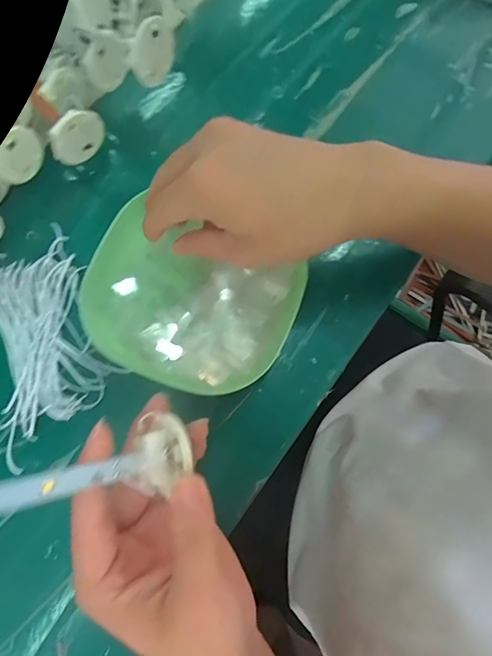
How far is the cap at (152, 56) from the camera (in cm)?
25.7
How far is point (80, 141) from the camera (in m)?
0.271
